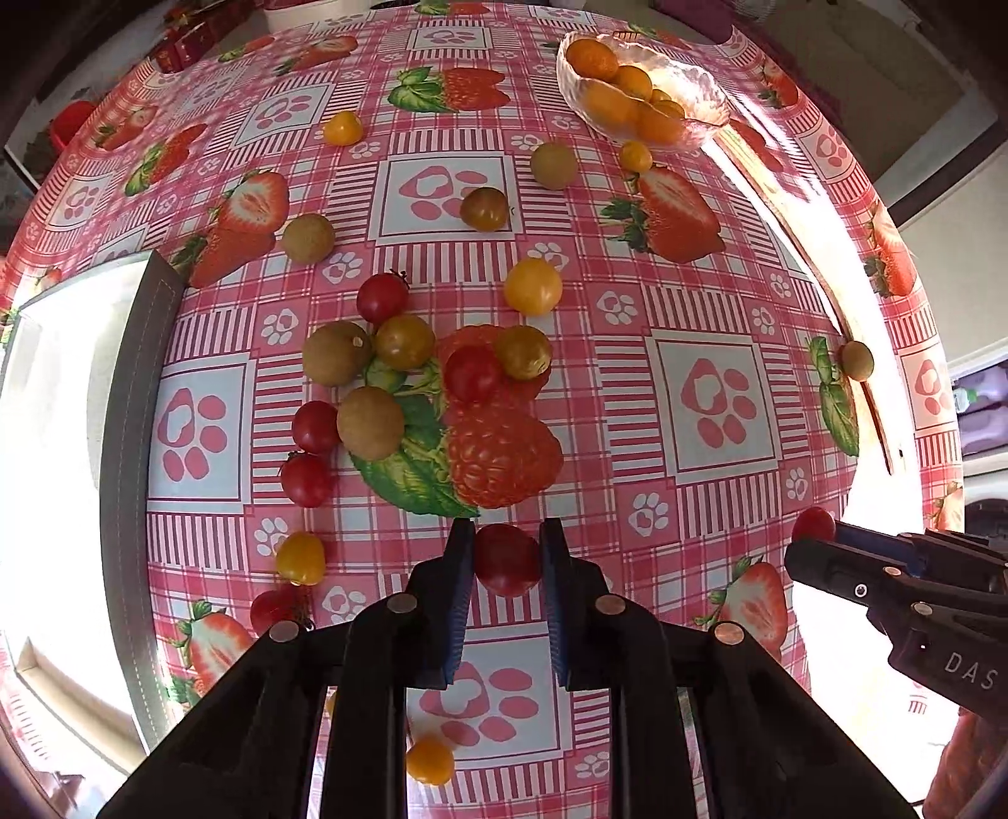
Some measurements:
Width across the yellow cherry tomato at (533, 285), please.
0.9 inches
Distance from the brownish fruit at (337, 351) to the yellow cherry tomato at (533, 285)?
3.1 inches
